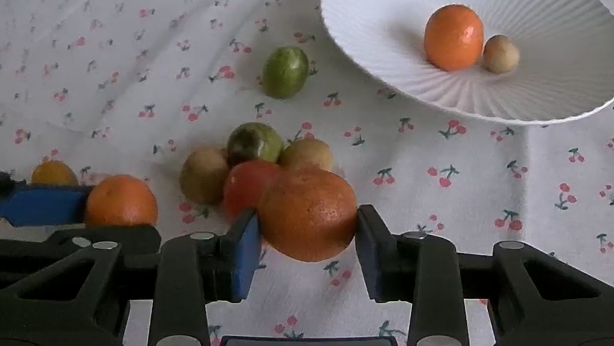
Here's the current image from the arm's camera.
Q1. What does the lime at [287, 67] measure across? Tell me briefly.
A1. Width-wise, the lime at [287, 67] comes in at 2.7 centimetres.

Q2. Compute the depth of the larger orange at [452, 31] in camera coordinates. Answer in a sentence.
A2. The range from the camera to the larger orange at [452, 31] is 26.4 centimetres.

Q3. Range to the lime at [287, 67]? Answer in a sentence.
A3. Seen from the camera, the lime at [287, 67] lies at a depth of 26.5 centimetres.

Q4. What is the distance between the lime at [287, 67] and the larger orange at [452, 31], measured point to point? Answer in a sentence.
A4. Measured point to point, the lime at [287, 67] and the larger orange at [452, 31] are 10.5 centimetres apart.

